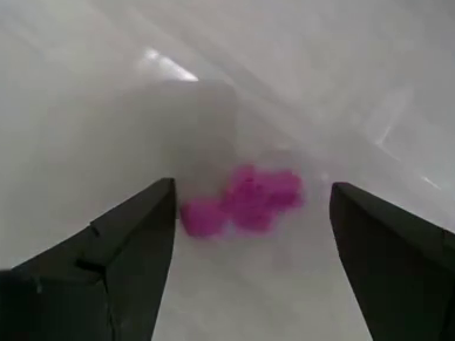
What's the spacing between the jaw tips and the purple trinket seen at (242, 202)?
14 mm.

